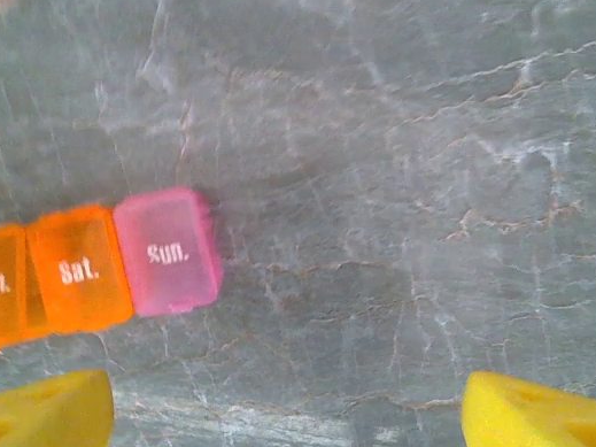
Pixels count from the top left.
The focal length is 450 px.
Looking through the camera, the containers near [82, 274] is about 14 cm away.
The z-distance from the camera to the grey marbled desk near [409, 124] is 16 cm.
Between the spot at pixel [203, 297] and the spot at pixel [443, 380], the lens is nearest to the spot at pixel [203, 297].
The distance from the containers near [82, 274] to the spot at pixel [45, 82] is 8 cm.
